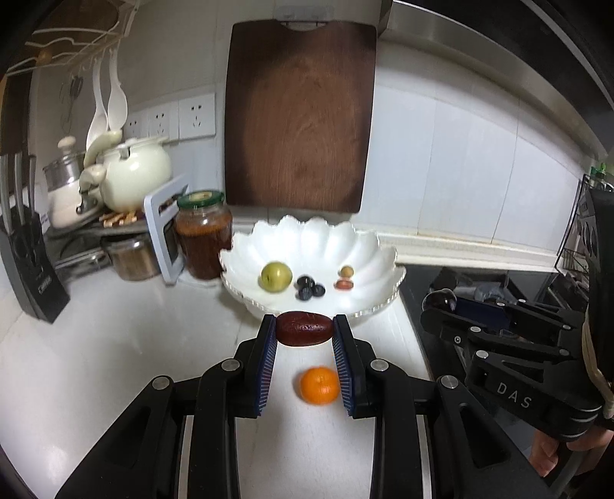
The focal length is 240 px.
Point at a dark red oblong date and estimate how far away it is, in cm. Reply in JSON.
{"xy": [295, 328], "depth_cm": 11.3}
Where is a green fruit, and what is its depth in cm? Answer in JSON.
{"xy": [276, 276], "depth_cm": 35.2}
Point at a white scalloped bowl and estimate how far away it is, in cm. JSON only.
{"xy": [316, 248], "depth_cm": 47.7}
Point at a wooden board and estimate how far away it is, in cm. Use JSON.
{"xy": [297, 120], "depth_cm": 36.6}
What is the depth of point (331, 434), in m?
0.194
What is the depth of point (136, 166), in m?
0.304
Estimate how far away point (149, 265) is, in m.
0.379
